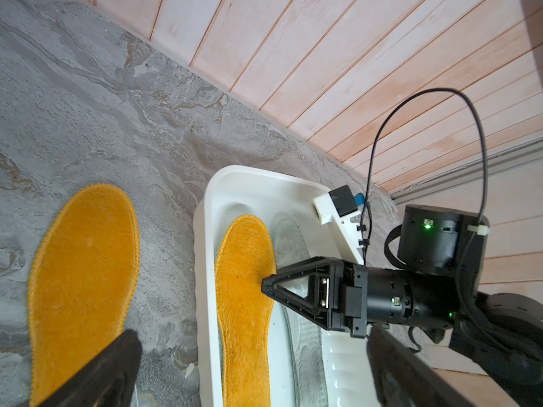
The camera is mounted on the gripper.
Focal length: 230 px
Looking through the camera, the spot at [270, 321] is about 29.1 cm away.
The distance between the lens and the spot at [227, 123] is 35.9 cm.
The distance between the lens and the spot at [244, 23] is 32.7 cm.
